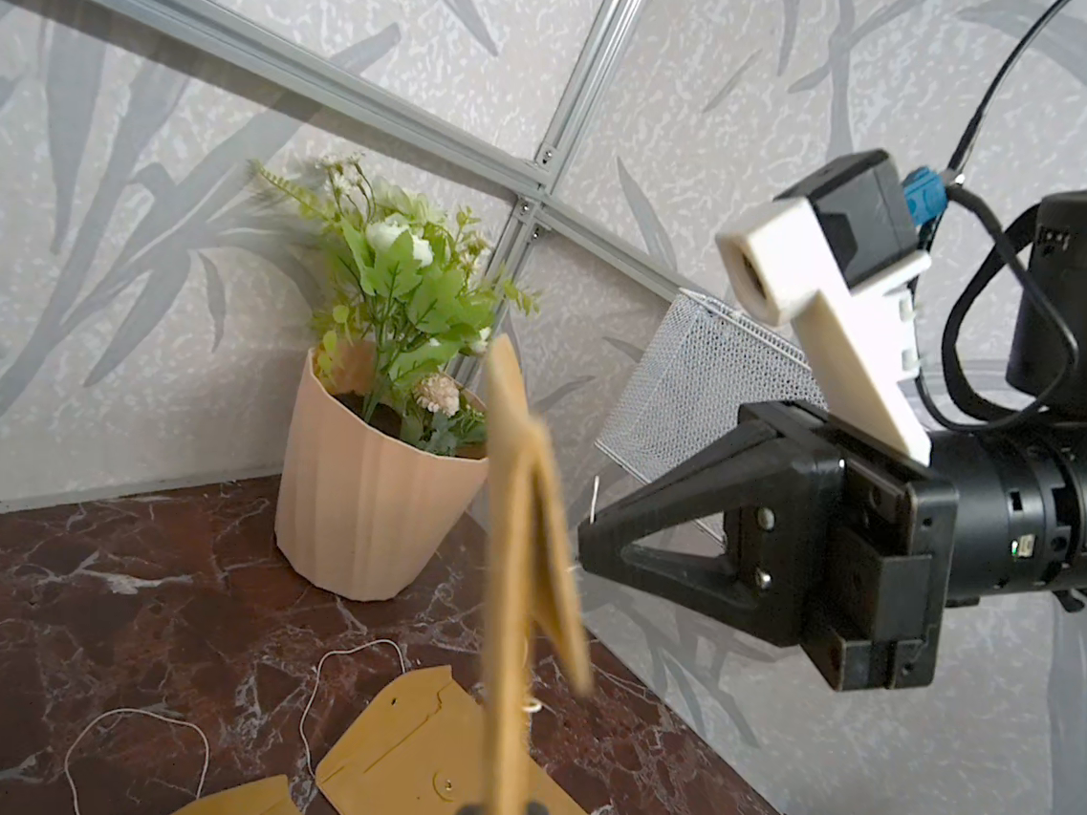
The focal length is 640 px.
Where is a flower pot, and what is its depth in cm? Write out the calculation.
Pixel: (369, 497)
Edge pixels: (285, 452), (438, 545)
Apparent size = √((438 - 285)² + (545 - 452)²) = 179 px
Actual size ≈ 16.1 cm
Depth = focal length × actual size / apparent size = 640 × 16.1 / 179 = 57.6 cm
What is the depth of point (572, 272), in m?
0.834
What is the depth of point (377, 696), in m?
0.522
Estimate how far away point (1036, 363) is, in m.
0.214
